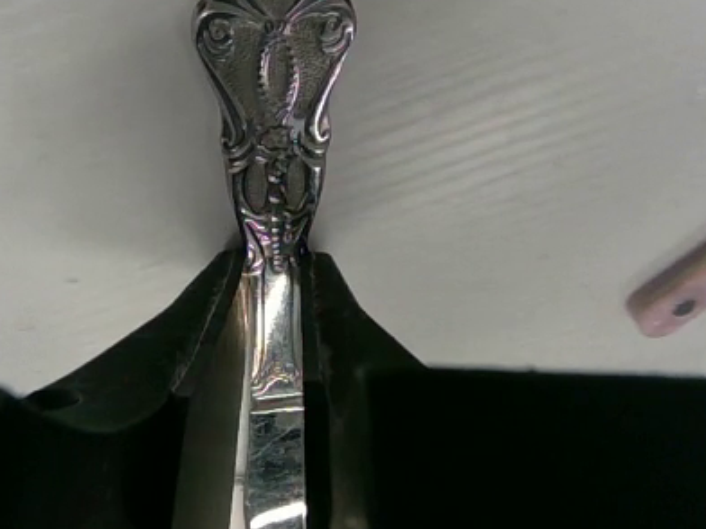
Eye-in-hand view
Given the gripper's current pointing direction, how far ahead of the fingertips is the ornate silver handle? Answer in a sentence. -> Looking down the gripper's axis, the fingertips are behind the ornate silver handle by 0.009 m.
